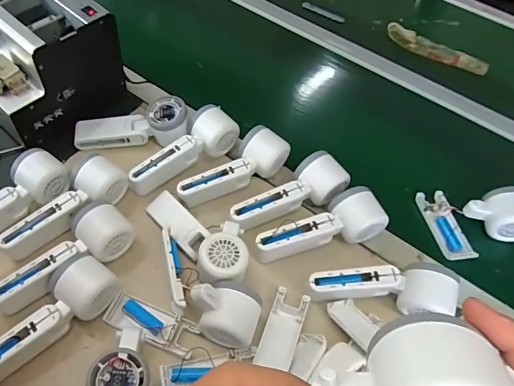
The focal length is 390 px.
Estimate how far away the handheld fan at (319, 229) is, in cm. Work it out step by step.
Edge pixels: (259, 261), (378, 202)
Actual span ≈ 16.7 cm
Span in pixels = √((378 - 259)² + (261 - 202)²) = 133 px
Distance from the camera = focal length · actual span / span in pixels = 390 · 16.7 / 133 = 49.0 cm
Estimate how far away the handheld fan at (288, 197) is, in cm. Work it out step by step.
Edge pixels: (243, 228), (340, 164)
Actual span ≈ 15.2 cm
Span in pixels = √((340 - 243)² + (228 - 164)²) = 116 px
Distance from the camera = focal length · actual span / span in pixels = 390 · 15.2 / 116 = 51.1 cm
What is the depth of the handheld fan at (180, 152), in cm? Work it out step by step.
Edge pixels: (138, 195), (228, 116)
Actual span ≈ 16.7 cm
Span in pixels = √((228 - 138)² + (195 - 116)²) = 120 px
Distance from the camera = focal length · actual span / span in pixels = 390 · 16.7 / 120 = 54.3 cm
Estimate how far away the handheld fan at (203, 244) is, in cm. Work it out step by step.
Edge pixels: (165, 190), (239, 282)
Actual span ≈ 14.8 cm
Span in pixels = √((239 - 165)² + (282 - 190)²) = 118 px
Distance from the camera = focal length · actual span / span in pixels = 390 · 14.8 / 118 = 48.9 cm
